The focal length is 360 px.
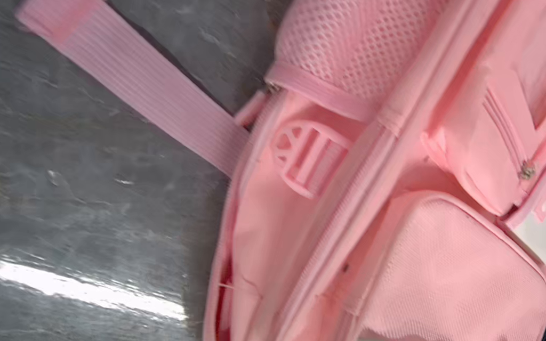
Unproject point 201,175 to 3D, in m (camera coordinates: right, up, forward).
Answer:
(-0.035, -0.004, 0.211)

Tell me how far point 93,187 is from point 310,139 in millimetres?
102

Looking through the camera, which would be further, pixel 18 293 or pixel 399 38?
pixel 18 293

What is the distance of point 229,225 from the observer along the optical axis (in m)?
0.184

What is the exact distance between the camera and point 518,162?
189mm

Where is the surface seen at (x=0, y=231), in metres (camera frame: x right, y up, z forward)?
(-0.110, -0.027, 0.189)

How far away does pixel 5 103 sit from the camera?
0.175 meters

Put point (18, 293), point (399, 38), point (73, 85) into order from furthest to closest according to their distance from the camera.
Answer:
point (18, 293), point (73, 85), point (399, 38)

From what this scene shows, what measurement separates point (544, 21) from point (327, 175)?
14.0 centimetres

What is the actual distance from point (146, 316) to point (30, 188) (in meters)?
0.086

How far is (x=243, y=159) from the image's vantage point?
0.175m

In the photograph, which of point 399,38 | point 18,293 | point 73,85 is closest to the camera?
point 399,38

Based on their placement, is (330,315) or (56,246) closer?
(330,315)

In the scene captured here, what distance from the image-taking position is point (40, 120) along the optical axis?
0.181 meters

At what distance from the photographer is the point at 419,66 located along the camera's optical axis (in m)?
0.150

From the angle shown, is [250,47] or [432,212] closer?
[432,212]

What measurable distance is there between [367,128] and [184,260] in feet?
0.432

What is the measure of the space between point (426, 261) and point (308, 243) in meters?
0.069

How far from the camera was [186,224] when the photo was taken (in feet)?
0.715

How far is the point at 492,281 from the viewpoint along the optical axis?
0.205 m

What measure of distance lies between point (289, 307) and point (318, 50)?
0.346 ft

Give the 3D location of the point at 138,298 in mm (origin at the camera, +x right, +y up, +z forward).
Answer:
(-72, -69, 223)

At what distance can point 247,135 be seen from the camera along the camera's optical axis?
0.693 feet
